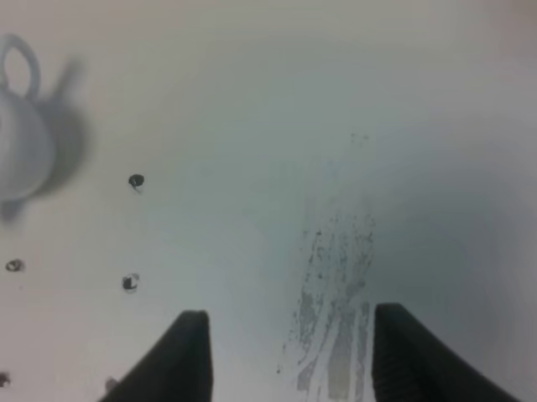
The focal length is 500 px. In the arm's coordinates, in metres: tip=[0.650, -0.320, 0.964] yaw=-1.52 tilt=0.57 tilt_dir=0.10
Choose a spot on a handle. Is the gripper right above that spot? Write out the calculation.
Handle: at (19, 43)
Going straight down, the gripper lands at: (285, 310)
Gap right in the picture ~ -0.194 m
Gap up in the picture ~ 0.196 m
Picture right, in the arm's axes = (cos(yaw), sin(yaw)) = (cos(-1.52), sin(-1.52)) = (0.051, -0.999)
Picture up, in the arm's axes = (-sin(yaw), cos(yaw)) = (0.999, 0.051)
Move = gap right * picture right + gap up * picture up = -0.194 * (0.051, -0.999) + 0.196 * (0.999, 0.051) = (0.186, 0.204) m
New position = tip + move = (0.650, -0.320) + (0.186, 0.204) = (0.836, -0.116) m
Length of the move = sqrt(0.186**2 + 0.204**2) = 0.276 m
Lined up (within 0.02 m)? 0.276 >= 0.02, so no
